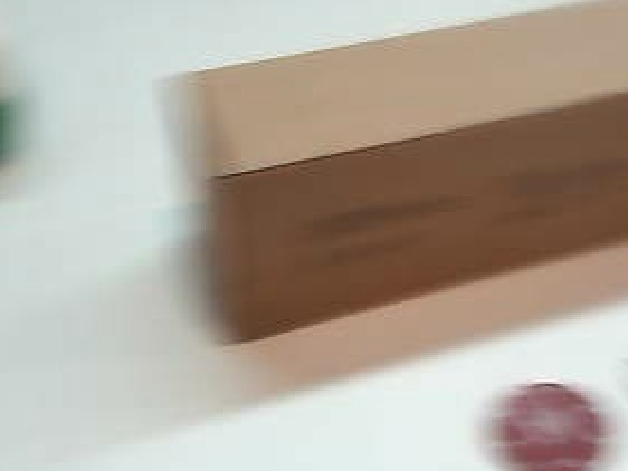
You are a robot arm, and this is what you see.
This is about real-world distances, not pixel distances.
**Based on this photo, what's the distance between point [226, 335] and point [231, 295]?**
About 1.8cm apart.

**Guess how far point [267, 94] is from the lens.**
Roughly 34.2cm.

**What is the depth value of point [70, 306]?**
I'd estimate 36.5cm.

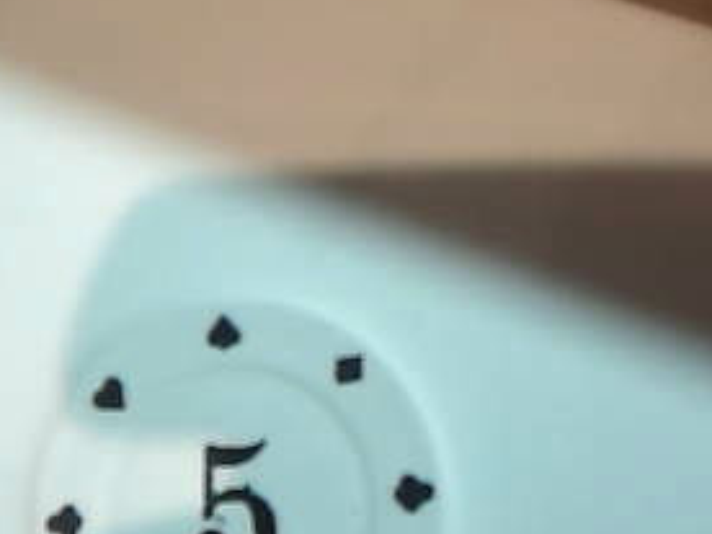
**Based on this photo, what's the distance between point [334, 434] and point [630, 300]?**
About 2.9cm apart.

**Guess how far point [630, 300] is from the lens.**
Roughly 10.8cm.

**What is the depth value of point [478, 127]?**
I'd estimate 11.2cm.

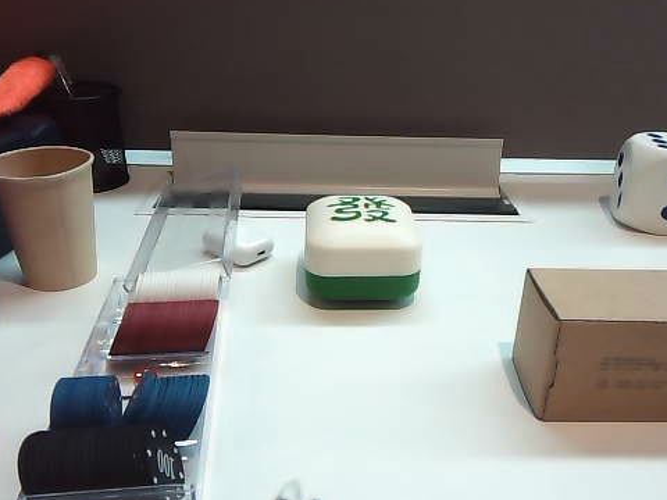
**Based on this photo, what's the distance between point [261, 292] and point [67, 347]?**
About 14.2cm apart.

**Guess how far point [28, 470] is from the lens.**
Roughly 27.3cm.

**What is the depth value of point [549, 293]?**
I'd estimate 35.6cm.

